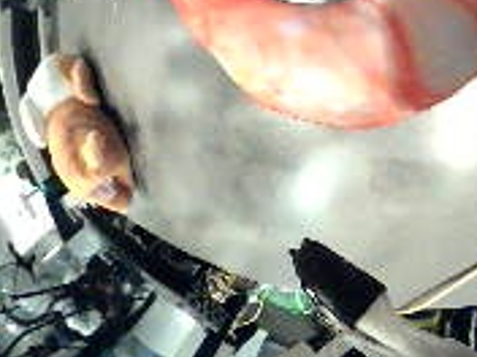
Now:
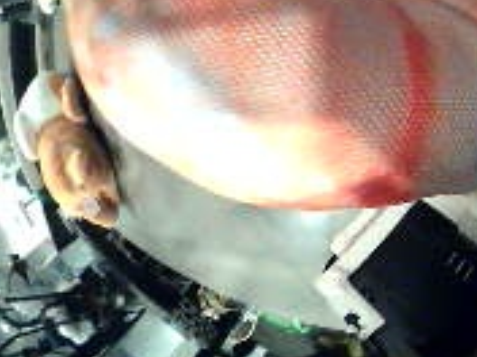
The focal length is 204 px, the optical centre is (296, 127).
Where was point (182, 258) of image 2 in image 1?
[195, 237]
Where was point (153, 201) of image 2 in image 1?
[167, 181]
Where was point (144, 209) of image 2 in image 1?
[159, 190]
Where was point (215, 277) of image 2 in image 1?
[229, 255]
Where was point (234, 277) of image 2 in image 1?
[250, 254]
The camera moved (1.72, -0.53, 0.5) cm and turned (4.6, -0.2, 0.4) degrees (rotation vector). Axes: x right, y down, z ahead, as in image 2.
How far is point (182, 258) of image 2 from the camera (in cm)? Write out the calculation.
Match in image 1: (195, 237)
Lens distortion: too large to triangulate
Depth by eye: about 20.7 cm
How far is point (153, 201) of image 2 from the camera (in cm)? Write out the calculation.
Match in image 1: (167, 181)
Lens distortion: too large to triangulate
Depth by eye: about 17.6 cm
